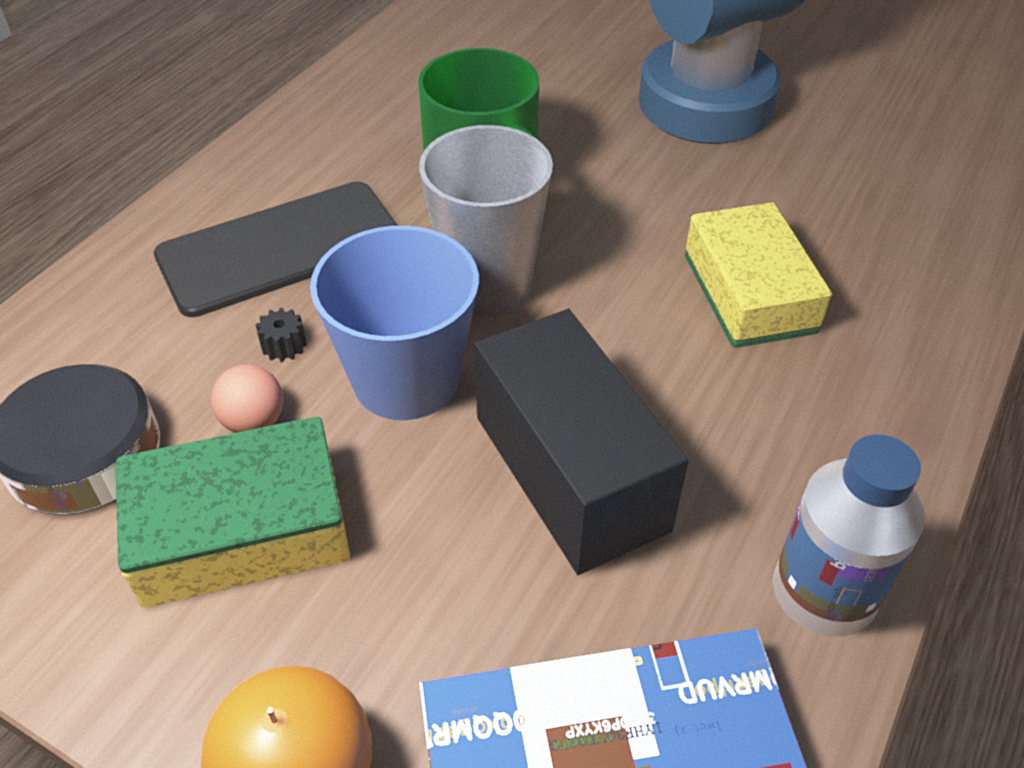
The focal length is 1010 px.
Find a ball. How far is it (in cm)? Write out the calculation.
Position in the image: (246, 398)
Edges: (211, 404), (281, 389)
Span in pixels = sqrt((281 - 211)**2 + (404 - 389)**2) = 72 px
True span ~ 3.9 cm
Depth = focal length * true span / span in pixels = 1010 * 3.9 / 72 = 54.7 cm
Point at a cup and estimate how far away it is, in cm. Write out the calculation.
Position in the image: (398, 302)
Edges: (370, 230), (448, 401)
Span in pixels = sqrt((448 - 370)**2 + (401 - 230)**2) = 188 px
True span ~ 10.8 cm
Depth = focal length * true span / span in pixels = 1010 * 10.8 / 188 = 58.0 cm
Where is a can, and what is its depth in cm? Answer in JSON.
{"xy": [72, 436], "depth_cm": 53.6}
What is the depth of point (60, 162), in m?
1.777
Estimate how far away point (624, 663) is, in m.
0.468
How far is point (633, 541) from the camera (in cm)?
52.4
